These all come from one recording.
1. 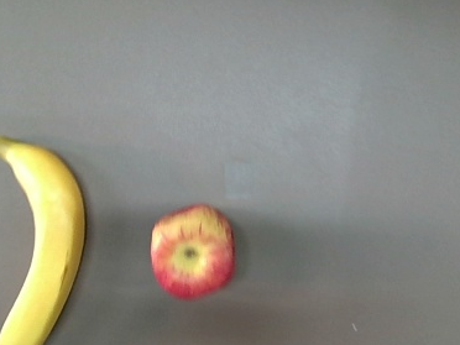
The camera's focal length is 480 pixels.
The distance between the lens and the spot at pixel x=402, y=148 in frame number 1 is 40.5 cm.
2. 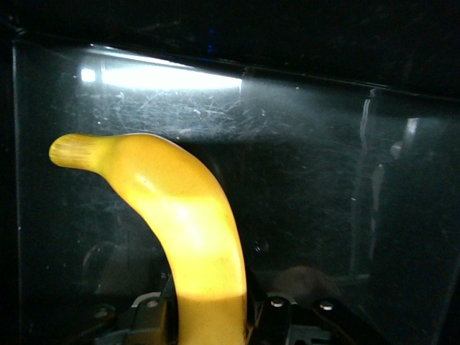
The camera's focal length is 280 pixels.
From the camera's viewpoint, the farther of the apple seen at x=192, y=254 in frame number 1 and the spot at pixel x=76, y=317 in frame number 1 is the spot at pixel x=76, y=317 in frame number 1.
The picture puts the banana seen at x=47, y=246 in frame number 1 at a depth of 37.9 cm.
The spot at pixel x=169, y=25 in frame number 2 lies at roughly 12.4 cm from the camera.
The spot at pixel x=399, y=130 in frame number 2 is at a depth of 17.7 cm.
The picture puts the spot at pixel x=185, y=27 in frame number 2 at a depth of 12.4 cm.
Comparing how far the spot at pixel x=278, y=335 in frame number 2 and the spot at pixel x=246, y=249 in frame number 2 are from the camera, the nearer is the spot at pixel x=278, y=335 in frame number 2.
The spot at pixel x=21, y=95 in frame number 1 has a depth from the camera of 41.3 cm.
